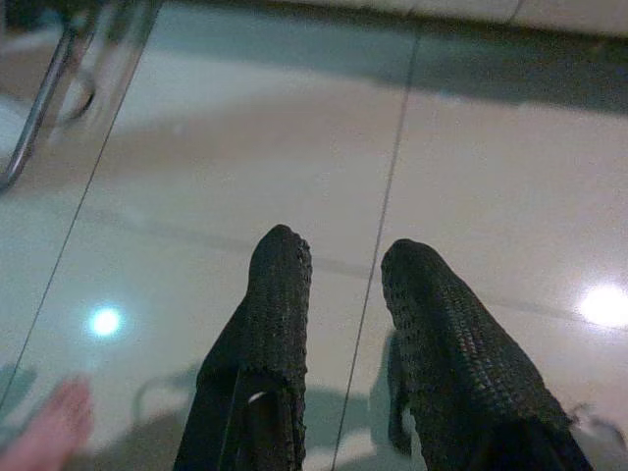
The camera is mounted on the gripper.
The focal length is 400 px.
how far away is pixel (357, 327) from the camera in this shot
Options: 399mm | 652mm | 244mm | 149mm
652mm
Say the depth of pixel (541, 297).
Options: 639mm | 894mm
639mm
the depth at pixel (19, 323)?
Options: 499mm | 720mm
720mm
